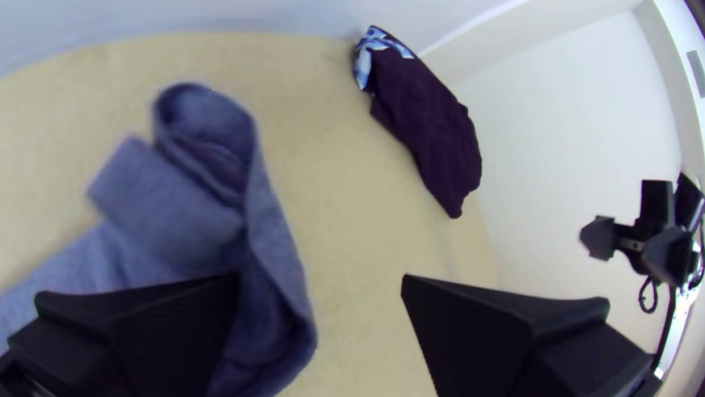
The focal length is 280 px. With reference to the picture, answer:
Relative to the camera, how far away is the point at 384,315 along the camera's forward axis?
0.303 meters

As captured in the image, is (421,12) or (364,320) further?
(421,12)

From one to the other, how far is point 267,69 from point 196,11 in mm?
151

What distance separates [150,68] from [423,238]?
0.396 metres

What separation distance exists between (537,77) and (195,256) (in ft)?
3.610

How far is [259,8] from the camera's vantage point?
0.329m

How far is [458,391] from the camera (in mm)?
65

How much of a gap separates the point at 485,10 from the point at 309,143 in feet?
2.443

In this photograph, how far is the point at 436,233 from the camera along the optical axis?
426 millimetres

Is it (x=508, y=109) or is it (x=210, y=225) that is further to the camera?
(x=508, y=109)

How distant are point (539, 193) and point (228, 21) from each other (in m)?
1.045

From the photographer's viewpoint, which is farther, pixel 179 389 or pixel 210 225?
pixel 210 225

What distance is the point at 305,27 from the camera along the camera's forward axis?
0.435 m

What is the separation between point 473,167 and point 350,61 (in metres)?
0.283

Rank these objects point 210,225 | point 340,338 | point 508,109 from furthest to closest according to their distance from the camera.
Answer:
1. point 508,109
2. point 340,338
3. point 210,225

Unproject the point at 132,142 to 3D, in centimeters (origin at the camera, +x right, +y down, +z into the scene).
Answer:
(-16.3, -4.5, 15.9)

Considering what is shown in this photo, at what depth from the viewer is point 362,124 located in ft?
1.195

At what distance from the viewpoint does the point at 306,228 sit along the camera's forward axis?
260 mm

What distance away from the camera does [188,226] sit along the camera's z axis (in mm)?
161

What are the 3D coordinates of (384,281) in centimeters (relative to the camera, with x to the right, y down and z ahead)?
(3.9, 9.7, 31.7)

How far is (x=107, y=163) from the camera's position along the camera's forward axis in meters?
0.144

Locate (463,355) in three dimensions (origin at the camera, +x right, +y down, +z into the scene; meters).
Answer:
(0.033, 0.044, 0.066)

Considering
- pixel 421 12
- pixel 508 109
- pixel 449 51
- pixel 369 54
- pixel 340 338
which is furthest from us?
pixel 508 109
